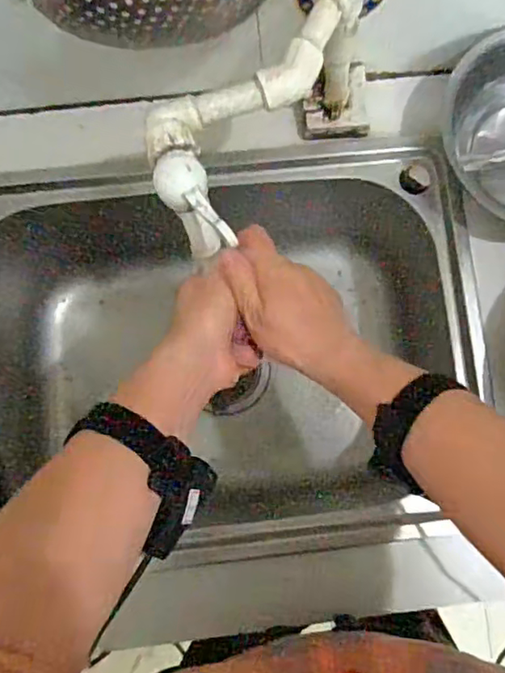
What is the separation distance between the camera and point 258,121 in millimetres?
599

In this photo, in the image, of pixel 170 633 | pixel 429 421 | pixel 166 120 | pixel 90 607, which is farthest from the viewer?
pixel 170 633

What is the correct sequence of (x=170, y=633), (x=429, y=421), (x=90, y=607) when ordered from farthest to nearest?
(x=170, y=633), (x=429, y=421), (x=90, y=607)

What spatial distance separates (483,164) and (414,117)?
0.088m

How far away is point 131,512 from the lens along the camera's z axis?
1.115 ft

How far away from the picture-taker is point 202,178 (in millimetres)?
362

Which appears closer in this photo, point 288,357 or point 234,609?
point 288,357

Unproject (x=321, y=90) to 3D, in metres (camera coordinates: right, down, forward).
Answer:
(0.070, -0.243, 0.574)

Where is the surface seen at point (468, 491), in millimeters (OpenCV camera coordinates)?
(121, 87, 316)

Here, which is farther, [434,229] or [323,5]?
[434,229]

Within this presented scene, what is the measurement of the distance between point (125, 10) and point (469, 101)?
34.5 cm

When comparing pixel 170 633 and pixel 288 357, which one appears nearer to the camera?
pixel 288 357

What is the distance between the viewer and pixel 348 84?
1.891 feet

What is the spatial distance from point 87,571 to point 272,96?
32.1 centimetres

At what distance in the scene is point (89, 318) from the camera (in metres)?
0.784

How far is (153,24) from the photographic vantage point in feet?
1.362

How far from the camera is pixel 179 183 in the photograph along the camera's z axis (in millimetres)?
355

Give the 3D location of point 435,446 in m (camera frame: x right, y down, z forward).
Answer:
(0.107, 0.064, 0.333)

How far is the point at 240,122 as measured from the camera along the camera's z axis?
0.598 m

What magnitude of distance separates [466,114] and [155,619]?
0.576 meters

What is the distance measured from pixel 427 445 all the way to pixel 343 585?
0.895 ft

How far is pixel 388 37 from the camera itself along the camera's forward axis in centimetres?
64.3

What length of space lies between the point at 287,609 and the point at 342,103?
1.619ft
